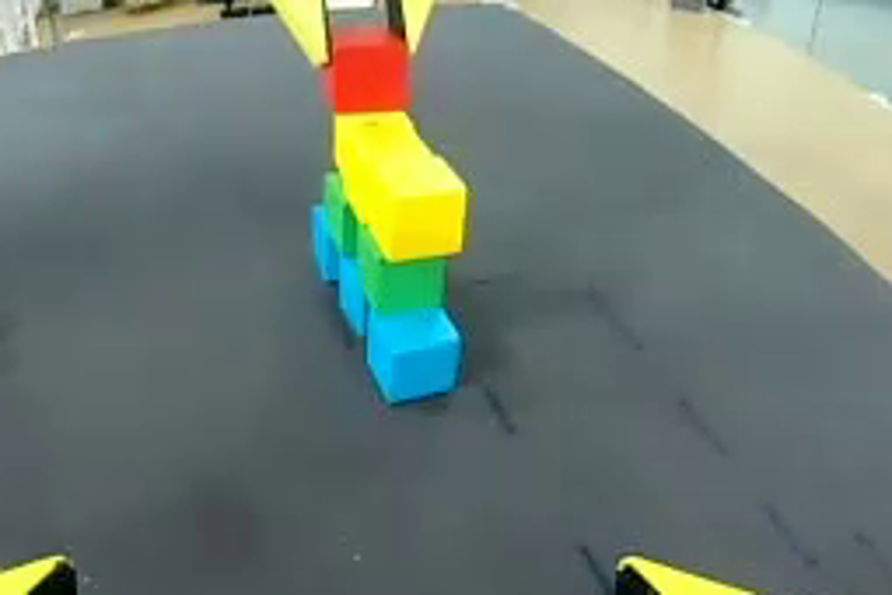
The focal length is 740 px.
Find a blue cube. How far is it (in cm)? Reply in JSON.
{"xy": [407, 344], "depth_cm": 29.6}
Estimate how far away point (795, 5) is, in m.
3.473
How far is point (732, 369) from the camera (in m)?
0.326
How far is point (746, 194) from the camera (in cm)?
47.0
